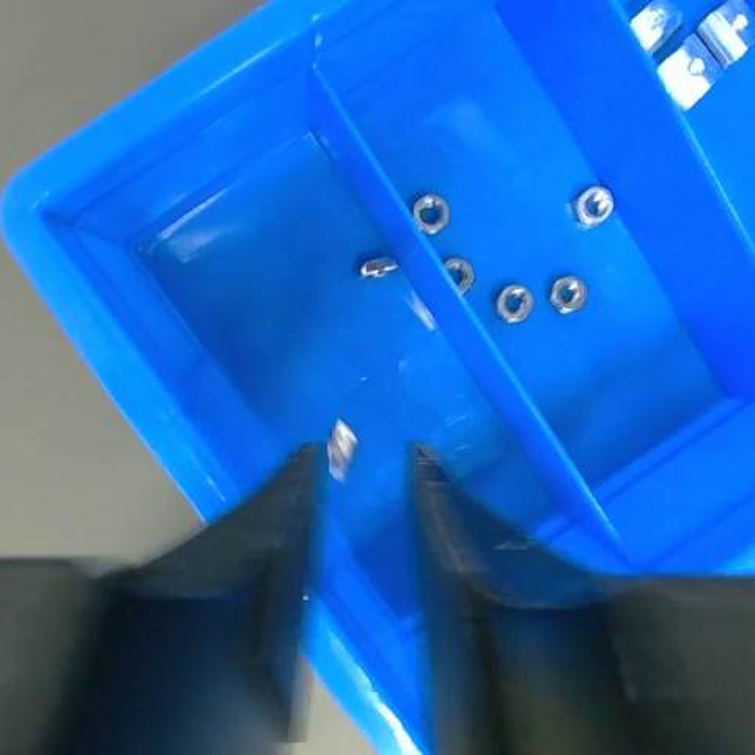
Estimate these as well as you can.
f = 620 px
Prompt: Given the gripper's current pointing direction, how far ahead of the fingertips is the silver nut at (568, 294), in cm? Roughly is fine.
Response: about 10 centimetres

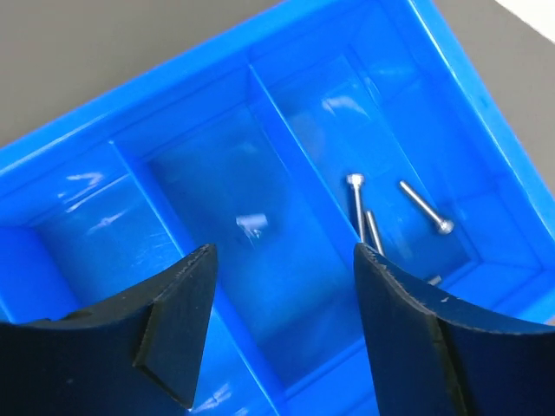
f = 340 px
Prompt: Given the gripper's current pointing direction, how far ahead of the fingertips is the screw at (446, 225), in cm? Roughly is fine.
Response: about 6 centimetres

